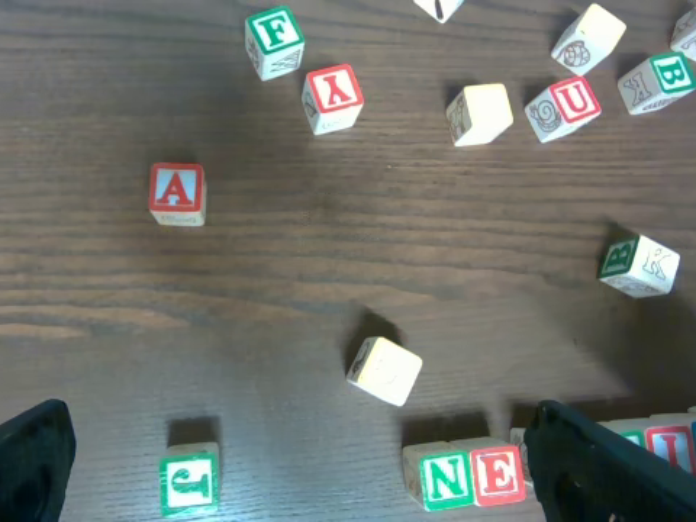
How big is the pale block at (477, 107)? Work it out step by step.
Actual size ≈ 4.0 cm
Edges: (472, 86), (486, 143)
Size in the image = sqrt((486 - 472)^2 + (143 - 86)^2) = 59 px
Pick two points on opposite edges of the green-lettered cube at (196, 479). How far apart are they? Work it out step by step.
Actual size ≈ 3.0 cm
Edges: (160, 481), (218, 478)
Size in the image = sqrt((218 - 160)^2 + (481 - 478)^2) = 58 px
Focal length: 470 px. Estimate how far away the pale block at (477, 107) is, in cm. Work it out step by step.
Depth = focal length * actual size / size in the image = 470 * 4.0 / 59 = 31.9 cm
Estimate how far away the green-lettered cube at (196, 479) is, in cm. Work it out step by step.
Depth = focal length * actual size / size in the image = 470 * 3.0 / 58 = 24.3 cm
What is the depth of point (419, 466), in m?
0.265
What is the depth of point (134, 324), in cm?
28.9
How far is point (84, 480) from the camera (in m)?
0.269
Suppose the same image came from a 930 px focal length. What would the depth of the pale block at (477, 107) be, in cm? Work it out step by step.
Depth = focal length * actual size / size in the image = 930 * 4.0 / 59 = 63.1 cm
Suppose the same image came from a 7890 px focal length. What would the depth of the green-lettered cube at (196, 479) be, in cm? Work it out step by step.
Depth = focal length * actual size / size in the image = 7890 * 3.0 / 58 = 408.1 cm
